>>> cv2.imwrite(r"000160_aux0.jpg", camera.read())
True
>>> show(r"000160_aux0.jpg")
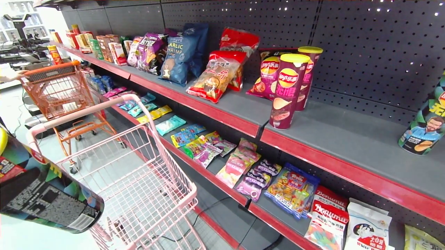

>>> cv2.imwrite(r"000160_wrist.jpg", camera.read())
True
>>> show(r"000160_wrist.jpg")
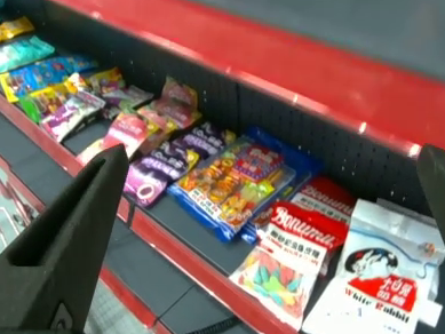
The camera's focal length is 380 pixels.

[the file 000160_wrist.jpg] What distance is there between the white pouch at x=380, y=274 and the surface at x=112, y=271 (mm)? My estimate is 769 millimetres.
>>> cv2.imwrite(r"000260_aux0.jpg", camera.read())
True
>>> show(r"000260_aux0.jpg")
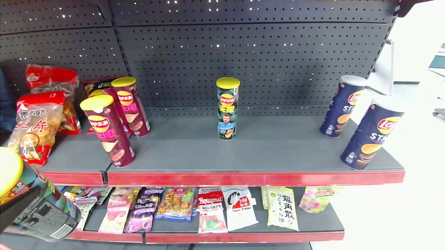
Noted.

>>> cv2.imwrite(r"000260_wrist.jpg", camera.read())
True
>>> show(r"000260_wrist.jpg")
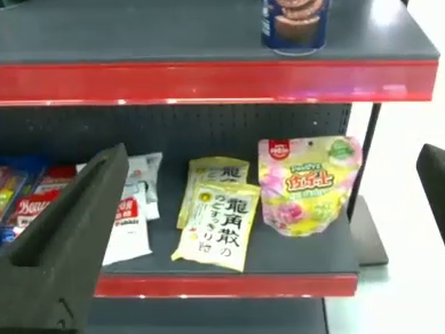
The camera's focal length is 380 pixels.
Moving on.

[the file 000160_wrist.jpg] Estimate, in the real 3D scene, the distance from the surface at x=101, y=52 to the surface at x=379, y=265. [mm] My estimate is 925 millimetres.
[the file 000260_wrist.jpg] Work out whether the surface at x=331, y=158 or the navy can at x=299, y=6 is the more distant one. Farther: the surface at x=331, y=158
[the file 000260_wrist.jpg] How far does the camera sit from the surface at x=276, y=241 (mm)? 717 millimetres or so.
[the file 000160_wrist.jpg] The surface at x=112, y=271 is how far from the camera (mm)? It's roughly 1060 millimetres from the lens.
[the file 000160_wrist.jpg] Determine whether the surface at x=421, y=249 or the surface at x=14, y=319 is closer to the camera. The surface at x=14, y=319 is closest.
